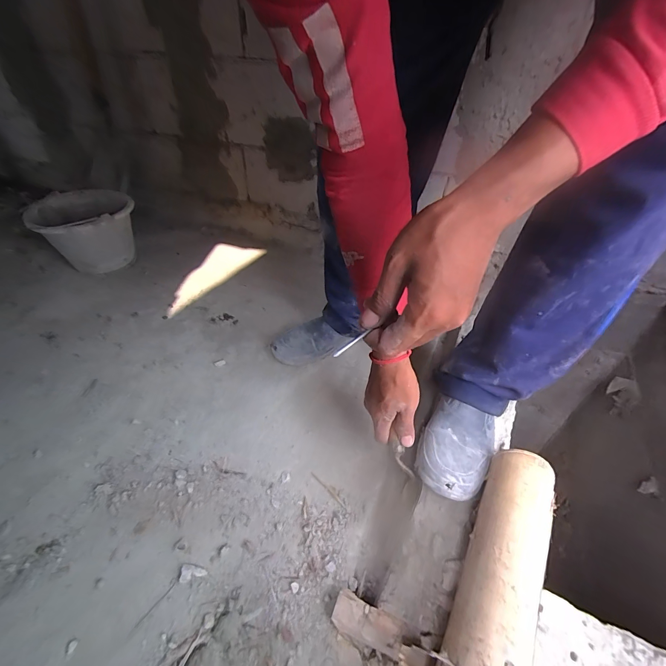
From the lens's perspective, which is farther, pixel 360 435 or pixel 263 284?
pixel 263 284

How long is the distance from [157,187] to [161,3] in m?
0.44

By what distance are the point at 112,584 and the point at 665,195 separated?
0.69m

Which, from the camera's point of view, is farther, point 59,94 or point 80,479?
point 59,94

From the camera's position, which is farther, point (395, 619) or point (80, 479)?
point (80, 479)

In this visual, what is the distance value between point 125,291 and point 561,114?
0.94 meters

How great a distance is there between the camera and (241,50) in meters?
0.82

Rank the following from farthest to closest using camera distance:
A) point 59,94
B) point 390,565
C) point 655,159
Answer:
point 59,94 → point 390,565 → point 655,159

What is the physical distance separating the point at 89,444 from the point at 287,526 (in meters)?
0.35

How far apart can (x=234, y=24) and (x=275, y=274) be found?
0.59 metres

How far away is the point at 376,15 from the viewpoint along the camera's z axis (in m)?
0.24

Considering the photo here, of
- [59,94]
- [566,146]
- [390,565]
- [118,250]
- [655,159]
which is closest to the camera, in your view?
[566,146]

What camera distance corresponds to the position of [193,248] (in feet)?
3.48

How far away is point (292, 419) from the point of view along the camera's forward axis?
0.60 m

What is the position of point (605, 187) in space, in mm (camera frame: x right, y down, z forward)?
(244, -130, 300)

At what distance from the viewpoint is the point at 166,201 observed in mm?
1071

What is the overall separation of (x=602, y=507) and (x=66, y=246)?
138.8 cm

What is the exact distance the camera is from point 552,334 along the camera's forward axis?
0.40 metres

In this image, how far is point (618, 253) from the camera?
30.8 cm

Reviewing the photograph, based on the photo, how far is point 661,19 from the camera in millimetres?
190

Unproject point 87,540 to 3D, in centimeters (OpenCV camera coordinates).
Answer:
(-32.2, 27.3, 44.0)

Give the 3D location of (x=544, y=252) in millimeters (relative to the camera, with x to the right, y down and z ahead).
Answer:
(229, -87, 363)

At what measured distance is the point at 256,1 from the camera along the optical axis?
21.9cm
